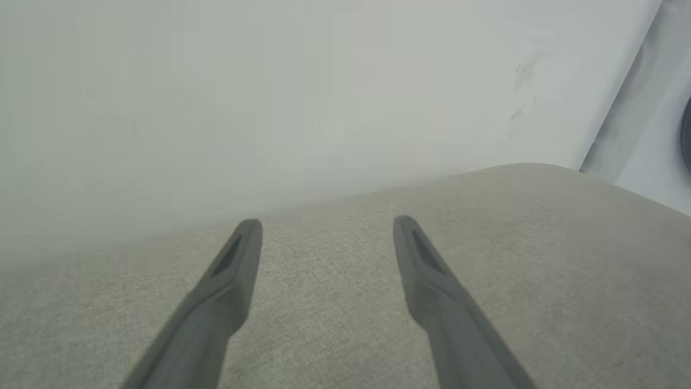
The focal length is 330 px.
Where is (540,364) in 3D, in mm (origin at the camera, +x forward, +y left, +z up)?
(168, -100, -88)

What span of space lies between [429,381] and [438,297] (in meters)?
0.104

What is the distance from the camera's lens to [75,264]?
0.699 feet

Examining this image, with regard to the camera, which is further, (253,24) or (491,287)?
(253,24)

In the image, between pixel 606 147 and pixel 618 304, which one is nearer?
pixel 618 304

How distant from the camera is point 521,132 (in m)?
0.728

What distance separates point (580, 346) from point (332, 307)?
0.140m

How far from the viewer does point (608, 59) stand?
2.591 ft

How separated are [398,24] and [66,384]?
0.483 meters

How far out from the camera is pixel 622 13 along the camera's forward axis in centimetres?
73.5

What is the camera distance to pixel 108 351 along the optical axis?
5.99 inches

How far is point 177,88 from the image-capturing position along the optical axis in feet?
1.123

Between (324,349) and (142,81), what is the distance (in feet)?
1.016

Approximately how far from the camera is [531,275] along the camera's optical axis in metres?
0.235

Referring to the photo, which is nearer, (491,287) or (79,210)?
(491,287)

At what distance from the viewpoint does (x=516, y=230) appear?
293mm

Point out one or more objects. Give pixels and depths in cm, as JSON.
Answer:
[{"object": "pale wall", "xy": [250, 71], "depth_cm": 37.4}]

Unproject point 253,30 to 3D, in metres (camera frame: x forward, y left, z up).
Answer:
(0.358, 0.098, 0.176)
